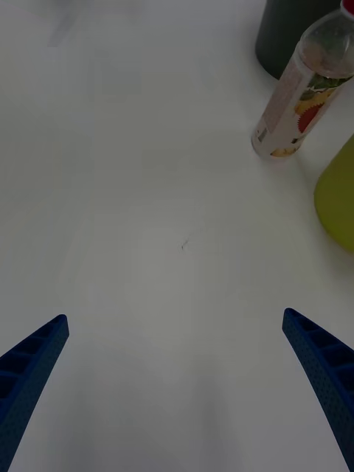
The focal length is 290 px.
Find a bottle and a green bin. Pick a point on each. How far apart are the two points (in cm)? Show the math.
Bottle: pixel (304, 92), depth ≈ 30.7 cm
Green bin: pixel (338, 200), depth ≈ 34.4 cm
Gap in the image plane ≈ 12.5 cm
Depth gap = 34.4 − 30.7 = 3.7 cm
Total distance = √(gap in the image plane² + depth gap²) = √(12.5² + 3.7²) = 13.0 cm
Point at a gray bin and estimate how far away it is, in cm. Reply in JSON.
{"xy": [290, 33], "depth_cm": 41.1}
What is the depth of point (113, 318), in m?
0.311
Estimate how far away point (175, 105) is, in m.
0.431
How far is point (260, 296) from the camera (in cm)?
34.4
